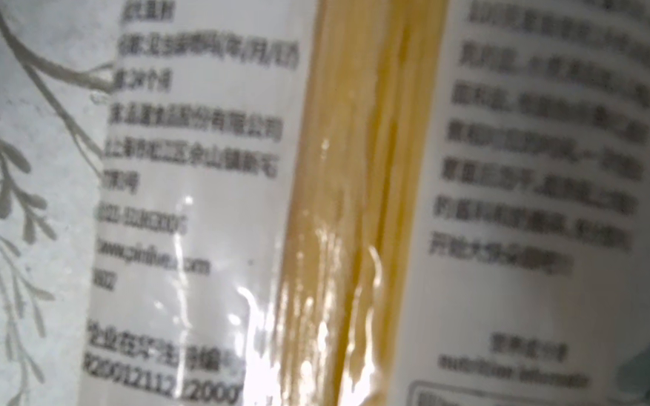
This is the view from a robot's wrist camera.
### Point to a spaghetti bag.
column 351, row 190

